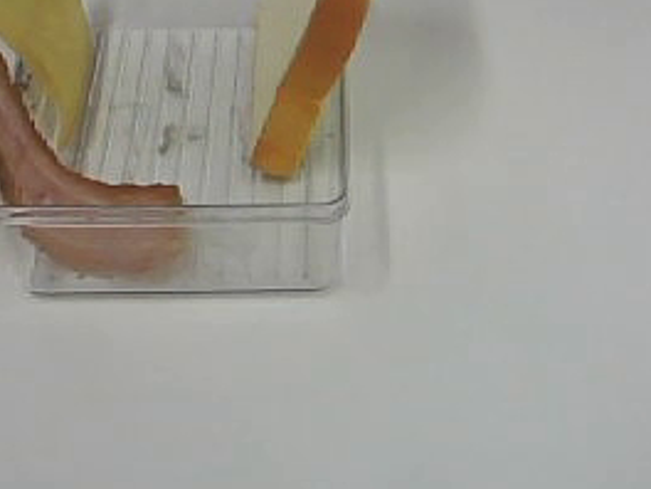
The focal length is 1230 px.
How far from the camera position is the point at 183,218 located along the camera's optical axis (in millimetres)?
447

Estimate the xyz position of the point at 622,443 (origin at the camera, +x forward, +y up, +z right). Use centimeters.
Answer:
(42.5, -6.9, 10.4)

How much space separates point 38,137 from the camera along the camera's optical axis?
0.47 m

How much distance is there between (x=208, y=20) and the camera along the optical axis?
0.60m

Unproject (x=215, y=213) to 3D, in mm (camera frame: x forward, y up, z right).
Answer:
(447, 11, -40)

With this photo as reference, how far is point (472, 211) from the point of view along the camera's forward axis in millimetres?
510

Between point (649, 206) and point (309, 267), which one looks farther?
point (649, 206)

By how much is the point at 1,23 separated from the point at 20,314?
114mm

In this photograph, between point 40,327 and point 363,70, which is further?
point 363,70

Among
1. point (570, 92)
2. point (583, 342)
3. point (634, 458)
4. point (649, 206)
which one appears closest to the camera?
point (634, 458)

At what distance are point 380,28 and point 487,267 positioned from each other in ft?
0.54

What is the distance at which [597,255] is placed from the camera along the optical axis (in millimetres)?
490

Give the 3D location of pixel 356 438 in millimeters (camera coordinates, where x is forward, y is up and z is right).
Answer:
(429, -68, 11)

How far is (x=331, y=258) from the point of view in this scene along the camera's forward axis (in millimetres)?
471

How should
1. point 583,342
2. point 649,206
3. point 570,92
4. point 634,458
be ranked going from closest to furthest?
point 634,458
point 583,342
point 649,206
point 570,92

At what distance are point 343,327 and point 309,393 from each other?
0.113 feet

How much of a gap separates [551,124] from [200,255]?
17.7 centimetres

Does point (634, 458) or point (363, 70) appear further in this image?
point (363, 70)

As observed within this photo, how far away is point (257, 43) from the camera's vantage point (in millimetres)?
573

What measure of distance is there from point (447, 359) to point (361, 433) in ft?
0.15

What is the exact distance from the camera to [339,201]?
1.469ft

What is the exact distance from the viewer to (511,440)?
0.43 metres

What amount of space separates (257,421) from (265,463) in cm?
1.9
